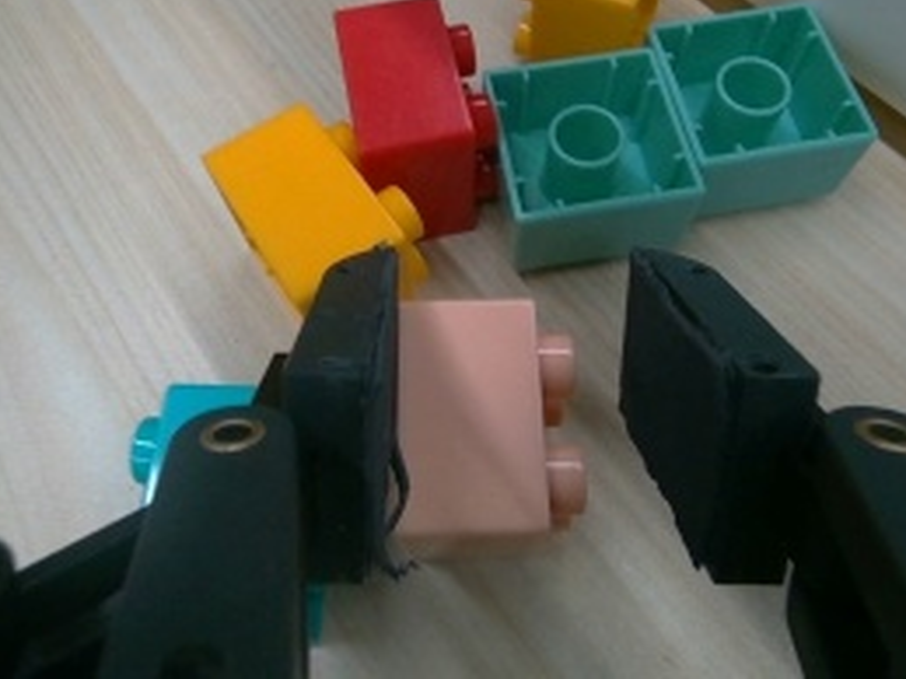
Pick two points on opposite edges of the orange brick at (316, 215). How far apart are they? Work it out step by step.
Real span ≈ 2.0 cm
Edges: (253, 251), (369, 187)
Apparent span = √((369 - 253)² + (251 - 187)²) = 132 px
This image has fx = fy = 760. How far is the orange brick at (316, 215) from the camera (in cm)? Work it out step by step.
Distance = focal length · real span / apparent span = 760 · 2.0 / 132 = 11.5 cm
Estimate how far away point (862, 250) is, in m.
0.142
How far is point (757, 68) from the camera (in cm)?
13.7
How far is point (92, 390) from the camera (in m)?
0.136
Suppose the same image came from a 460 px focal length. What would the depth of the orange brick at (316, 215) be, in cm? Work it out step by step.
Distance = focal length · real span / apparent span = 460 · 2.0 / 132 = 7.0 cm
